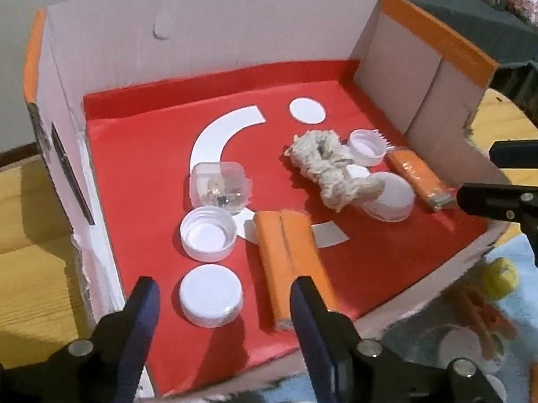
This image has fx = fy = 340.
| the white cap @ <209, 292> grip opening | 3.1 centimeters |
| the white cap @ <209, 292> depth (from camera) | 16.1 centimeters |
